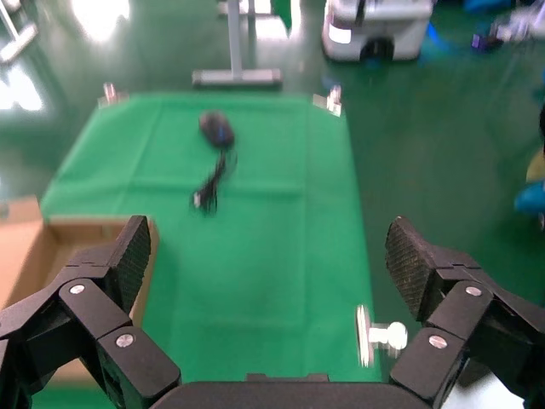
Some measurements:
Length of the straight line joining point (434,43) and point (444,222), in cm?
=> 150.5 cm
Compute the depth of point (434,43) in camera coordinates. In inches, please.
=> 99.5 in
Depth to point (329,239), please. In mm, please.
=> 626 mm
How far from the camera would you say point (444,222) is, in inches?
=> 63.3 in
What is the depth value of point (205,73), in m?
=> 2.234 m
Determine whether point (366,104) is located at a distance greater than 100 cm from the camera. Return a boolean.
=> true
